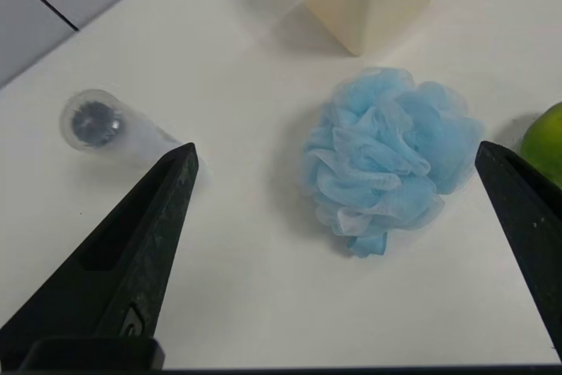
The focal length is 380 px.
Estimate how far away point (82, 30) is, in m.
0.42
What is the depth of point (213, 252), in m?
0.35
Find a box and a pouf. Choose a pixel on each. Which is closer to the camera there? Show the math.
Box: at (370, 2), depth ≈ 29.8 cm
Pouf: at (390, 157), depth ≈ 25.8 cm
Depths: 25.8 < 29.8
Answer: pouf
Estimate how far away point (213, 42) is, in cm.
40.9
